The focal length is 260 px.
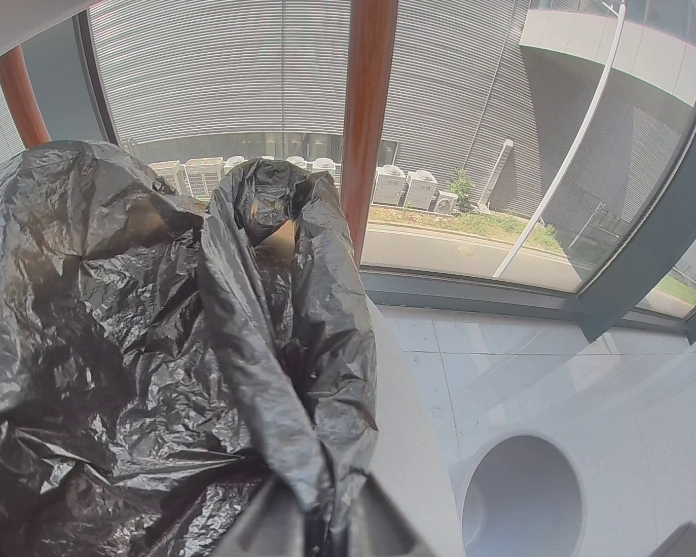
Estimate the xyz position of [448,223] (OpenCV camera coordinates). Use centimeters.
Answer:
(26.2, -14.7, 67.6)

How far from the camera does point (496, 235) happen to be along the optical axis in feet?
2.294

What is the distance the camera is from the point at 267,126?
0.490 meters

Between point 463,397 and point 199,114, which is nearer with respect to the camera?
point 199,114

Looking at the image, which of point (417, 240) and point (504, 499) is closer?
point (504, 499)

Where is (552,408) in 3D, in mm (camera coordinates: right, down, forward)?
(569, 324, 564)

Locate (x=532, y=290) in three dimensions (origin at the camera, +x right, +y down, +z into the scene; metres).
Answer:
(0.623, 0.020, 0.803)

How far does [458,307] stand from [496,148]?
424mm

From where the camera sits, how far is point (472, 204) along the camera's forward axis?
2.094 ft

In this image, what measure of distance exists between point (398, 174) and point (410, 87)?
186 millimetres

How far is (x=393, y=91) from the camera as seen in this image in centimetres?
46.0

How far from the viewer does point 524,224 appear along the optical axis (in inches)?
26.42

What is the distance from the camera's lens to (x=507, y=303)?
0.740 m

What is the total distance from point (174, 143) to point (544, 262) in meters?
1.056

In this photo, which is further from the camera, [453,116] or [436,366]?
[436,366]

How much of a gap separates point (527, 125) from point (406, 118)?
0.890 ft

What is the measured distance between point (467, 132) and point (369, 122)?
17.53 inches

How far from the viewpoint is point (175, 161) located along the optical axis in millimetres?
504

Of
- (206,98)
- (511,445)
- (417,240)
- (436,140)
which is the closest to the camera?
(511,445)

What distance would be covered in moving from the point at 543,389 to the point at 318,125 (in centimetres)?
85.2

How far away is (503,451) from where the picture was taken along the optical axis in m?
0.299

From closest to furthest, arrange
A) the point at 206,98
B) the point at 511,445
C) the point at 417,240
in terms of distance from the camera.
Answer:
the point at 511,445
the point at 206,98
the point at 417,240

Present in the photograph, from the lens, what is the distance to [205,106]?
437mm
